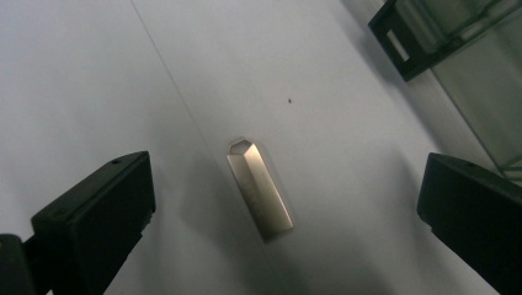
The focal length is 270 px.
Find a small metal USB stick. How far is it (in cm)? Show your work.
Pixel: (260, 188)
Edge pixels: (236, 142), (279, 234)
Size in pixels = √((279 - 236)² + (234 - 142)²) = 102 px
True size ≈ 3.9 cm
Distance from the camera = focal length · true size / size in pixels = 270 · 3.9 / 102 = 10.3 cm
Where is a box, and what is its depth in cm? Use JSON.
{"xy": [431, 37], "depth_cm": 8.0}
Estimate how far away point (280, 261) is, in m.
0.101
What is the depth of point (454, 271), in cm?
9.7
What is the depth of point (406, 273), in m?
0.098
